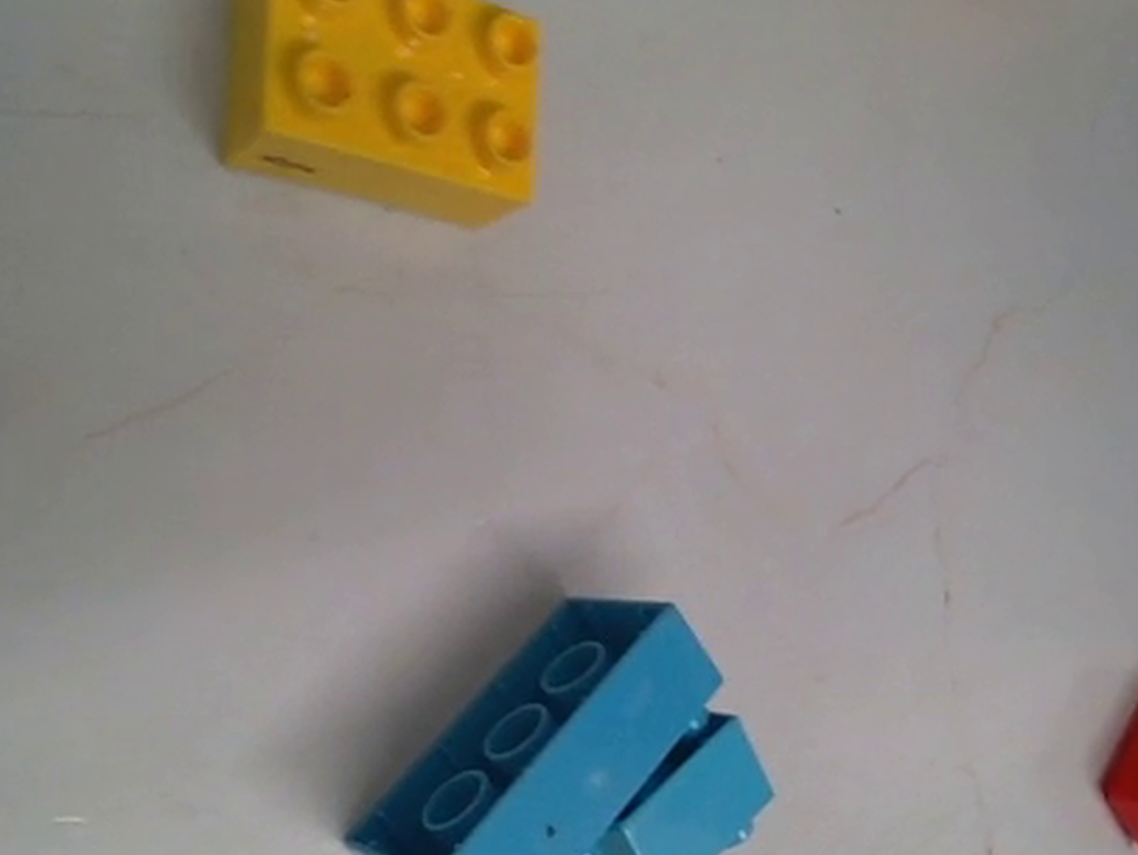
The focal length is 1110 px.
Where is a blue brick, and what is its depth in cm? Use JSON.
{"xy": [505, 805], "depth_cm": 17.2}
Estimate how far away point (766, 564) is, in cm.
24.7
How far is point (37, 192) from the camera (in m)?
0.161
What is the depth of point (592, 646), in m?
0.198
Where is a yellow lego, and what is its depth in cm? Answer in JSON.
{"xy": [388, 88], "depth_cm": 17.1}
